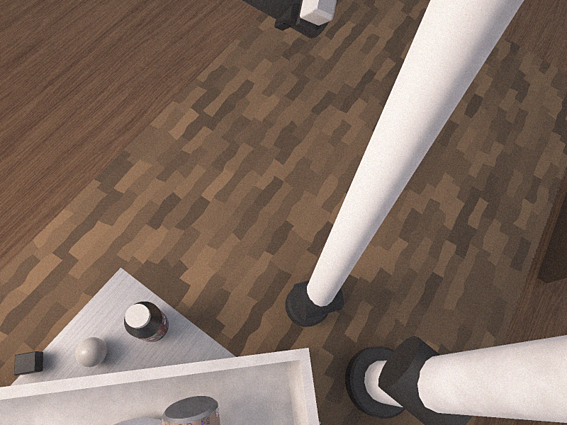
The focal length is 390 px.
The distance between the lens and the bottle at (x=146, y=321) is 51.1 centimeters.
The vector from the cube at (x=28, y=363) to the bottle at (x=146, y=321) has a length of 21.2 centimeters.
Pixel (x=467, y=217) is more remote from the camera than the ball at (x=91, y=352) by 23.6 centimeters.
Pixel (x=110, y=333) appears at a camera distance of 62.3 centimeters.
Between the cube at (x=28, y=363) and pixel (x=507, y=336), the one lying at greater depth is pixel (x=507, y=336).
